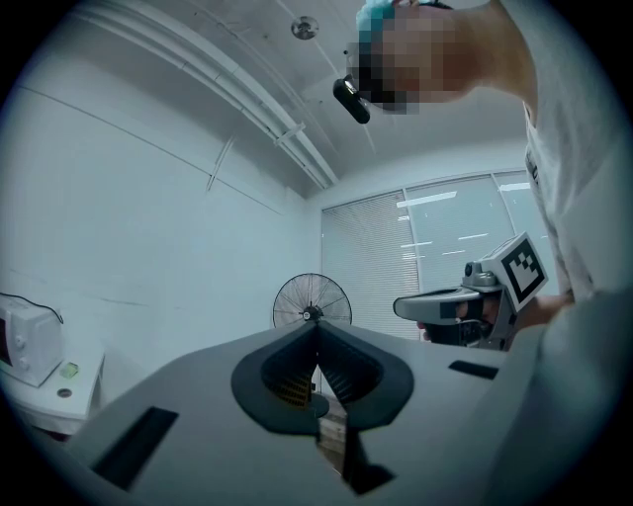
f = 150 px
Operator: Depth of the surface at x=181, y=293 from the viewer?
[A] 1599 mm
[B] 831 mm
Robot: [B]
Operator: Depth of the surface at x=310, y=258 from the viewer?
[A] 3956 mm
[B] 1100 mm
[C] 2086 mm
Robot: [C]
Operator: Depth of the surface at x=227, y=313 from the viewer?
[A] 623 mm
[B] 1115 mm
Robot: [B]
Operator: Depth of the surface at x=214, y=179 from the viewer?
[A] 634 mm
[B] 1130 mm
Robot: [B]
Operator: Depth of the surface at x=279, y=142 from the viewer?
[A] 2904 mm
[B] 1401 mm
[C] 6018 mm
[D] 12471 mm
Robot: [B]
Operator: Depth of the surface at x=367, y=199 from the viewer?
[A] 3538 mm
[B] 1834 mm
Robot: [B]
